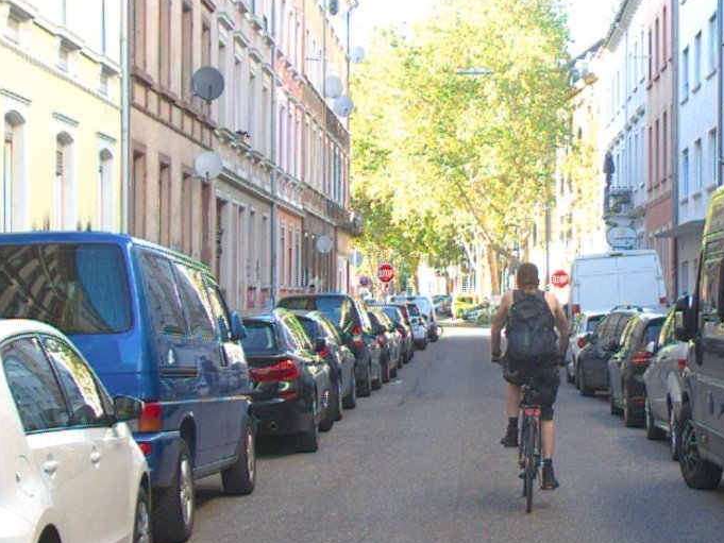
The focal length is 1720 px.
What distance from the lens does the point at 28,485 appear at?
688cm

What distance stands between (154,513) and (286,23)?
4592cm

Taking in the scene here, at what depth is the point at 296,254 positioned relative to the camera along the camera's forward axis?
56.8m

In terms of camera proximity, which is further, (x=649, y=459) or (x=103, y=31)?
(x=103, y=31)

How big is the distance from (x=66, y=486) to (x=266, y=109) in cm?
4274

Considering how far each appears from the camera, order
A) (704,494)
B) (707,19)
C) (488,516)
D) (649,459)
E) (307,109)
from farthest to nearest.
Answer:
(307,109) > (707,19) > (649,459) > (704,494) > (488,516)

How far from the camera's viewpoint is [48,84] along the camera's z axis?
24.5 meters

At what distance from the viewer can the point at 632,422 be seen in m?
22.1

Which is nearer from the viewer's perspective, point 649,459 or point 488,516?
point 488,516

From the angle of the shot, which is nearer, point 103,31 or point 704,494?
point 704,494

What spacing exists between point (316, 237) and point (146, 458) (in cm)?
5516

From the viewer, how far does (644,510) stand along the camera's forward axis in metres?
12.7

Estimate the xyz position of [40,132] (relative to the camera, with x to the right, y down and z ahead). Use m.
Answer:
(-4.39, -1.82, 24.11)

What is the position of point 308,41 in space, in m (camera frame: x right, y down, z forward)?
(-1.87, -7.83, 62.10)

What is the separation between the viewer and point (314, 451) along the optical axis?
1823cm

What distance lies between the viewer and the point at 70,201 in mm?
26100

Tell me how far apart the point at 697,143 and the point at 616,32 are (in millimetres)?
24738

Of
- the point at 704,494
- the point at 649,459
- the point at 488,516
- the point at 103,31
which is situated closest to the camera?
the point at 488,516

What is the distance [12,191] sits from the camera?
76.7 ft

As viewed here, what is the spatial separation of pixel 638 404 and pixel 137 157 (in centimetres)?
1262

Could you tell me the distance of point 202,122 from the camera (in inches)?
1490

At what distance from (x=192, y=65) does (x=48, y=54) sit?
12353 mm

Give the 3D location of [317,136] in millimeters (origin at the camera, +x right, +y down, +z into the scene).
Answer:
(-1654, -4788, 64554)
